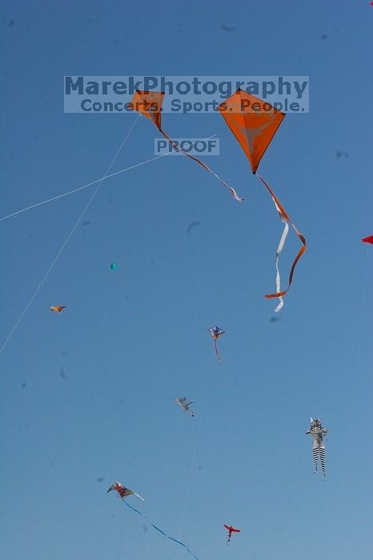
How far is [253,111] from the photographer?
9.69m

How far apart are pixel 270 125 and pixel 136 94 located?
2.26 meters

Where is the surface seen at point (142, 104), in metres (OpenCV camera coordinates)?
(-0.70, -2.77, 10.45)

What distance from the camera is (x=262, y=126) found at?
9.73 m

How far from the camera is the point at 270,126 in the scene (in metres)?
9.73

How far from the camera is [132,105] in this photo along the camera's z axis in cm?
1055

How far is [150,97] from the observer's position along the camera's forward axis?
10477 mm

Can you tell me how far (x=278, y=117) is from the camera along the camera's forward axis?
9.66 meters

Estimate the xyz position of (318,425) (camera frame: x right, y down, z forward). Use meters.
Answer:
(3.20, 3.51, 16.00)

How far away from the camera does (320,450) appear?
624 inches

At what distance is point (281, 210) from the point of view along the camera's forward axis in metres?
8.77

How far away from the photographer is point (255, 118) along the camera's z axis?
9.71 m

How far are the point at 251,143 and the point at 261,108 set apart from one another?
52 centimetres

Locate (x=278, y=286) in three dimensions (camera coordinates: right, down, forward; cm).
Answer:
(116, 9, 841)
